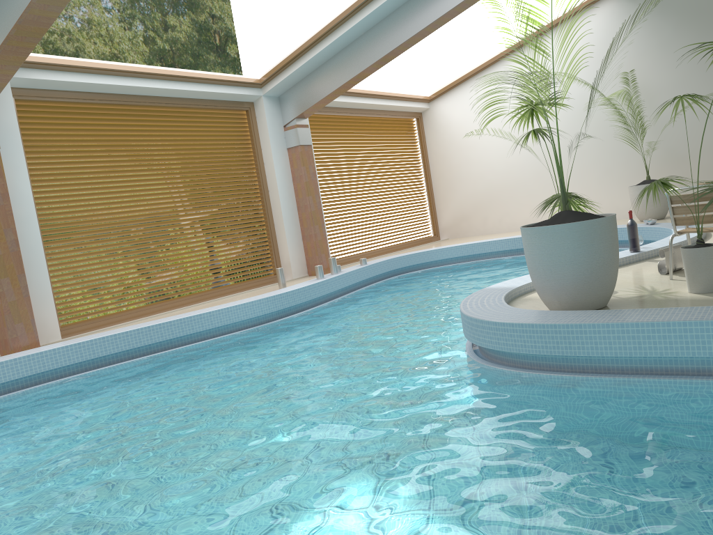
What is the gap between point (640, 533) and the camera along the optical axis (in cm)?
205

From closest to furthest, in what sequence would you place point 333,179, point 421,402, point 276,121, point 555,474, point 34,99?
point 555,474 → point 421,402 → point 34,99 → point 276,121 → point 333,179

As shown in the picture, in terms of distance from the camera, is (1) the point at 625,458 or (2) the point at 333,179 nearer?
(1) the point at 625,458

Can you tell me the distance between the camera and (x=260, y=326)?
7655mm

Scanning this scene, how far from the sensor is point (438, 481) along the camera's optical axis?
266 cm

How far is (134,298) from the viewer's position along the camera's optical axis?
8.49m

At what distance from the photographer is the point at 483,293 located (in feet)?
17.5

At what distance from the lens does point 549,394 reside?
3.52 meters

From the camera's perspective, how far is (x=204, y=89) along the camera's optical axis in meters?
9.12

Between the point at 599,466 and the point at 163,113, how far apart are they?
8217 millimetres

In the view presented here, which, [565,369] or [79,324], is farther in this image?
[79,324]

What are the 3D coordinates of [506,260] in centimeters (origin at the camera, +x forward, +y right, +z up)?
(1048, 255, 11)

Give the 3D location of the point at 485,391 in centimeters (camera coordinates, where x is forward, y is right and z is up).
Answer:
(375, 79, -76)

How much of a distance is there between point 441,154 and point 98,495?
12205 mm

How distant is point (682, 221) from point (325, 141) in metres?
8.03

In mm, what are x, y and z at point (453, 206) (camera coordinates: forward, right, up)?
(14272, 2245, 1408)

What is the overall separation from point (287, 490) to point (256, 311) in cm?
493

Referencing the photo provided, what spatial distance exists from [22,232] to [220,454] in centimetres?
486

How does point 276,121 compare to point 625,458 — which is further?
point 276,121

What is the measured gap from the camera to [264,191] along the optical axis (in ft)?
33.6

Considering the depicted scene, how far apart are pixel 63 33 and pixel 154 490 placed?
55.8 ft

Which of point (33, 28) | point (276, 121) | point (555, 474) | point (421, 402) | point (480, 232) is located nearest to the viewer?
point (555, 474)

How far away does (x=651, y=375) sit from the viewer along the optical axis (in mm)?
3580
